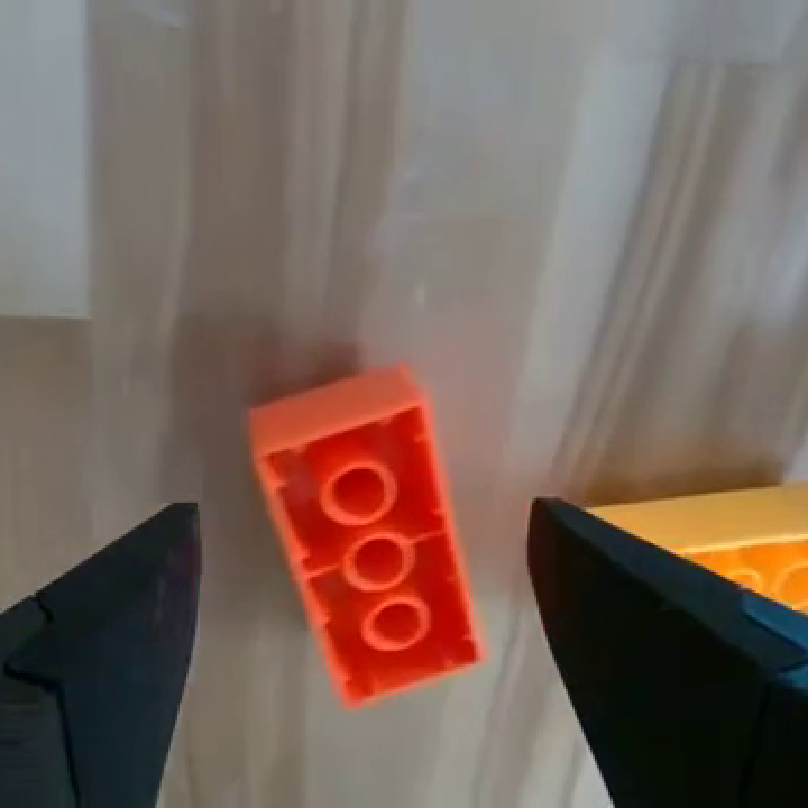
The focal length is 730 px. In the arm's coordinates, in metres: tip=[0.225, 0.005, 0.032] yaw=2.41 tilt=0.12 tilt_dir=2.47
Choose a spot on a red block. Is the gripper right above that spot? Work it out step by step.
Red block: pixel (346, 461)
Spot straight below the gripper: (341, 460)
Error right in the picture ≈ 0.001 m
Error up in the picture ≈ 0.001 m
Picture right, in the arm's axes = (cos(yaw), sin(yaw)) = (cos(2.41), sin(2.41)) = (-0.744, 0.668)
Picture up, in the arm's axes = (-sin(yaw), cos(yaw)) = (-0.668, -0.744)
Move = error right * picture right + error up * picture up = 0.001 * (-0.744, 0.668) + 0.001 * (-0.668, -0.744) = (-0.001, 0.000) m
New position = tip + move = (0.225, 0.005) + (-0.001, 0.000) = (0.224, 0.005) m
Length of the move = sqrt((-0.001)^2 + 0.000^2) = 0.001 m
Lined up (within 0.02 m)? 0.001 < 0.02, so yes
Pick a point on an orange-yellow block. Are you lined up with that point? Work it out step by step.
Orange-yellow block: pixel (786, 537)
Spot straight below the gripper: (341, 460)
Error right in the picture ≈ 0.100 m
Error up in the picture ≈ -0.026 m
Picture right, in the arm's axes = (cos(yaw), sin(yaw)) = (cos(2.41), sin(2.41)) = (-0.744, 0.668)
Picture up, in the arm's axes = (-sin(yaw), cos(yaw)) = (-0.668, -0.744)
Move = error right * picture right + error up * picture up = 0.100 * (-0.744, 0.668) + (-0.026) * (-0.668, -0.744) = (-0.057, 0.086) m
New position = tip + move = (0.225, 0.005) + (-0.057, 0.086) = (0.168, 0.091) m
Length of the move = sqrt((-0.057)^2 + 0.086^2) = 0.103 m
Lined up (within 0.02 m)? 0.103 >= 0.02, so no
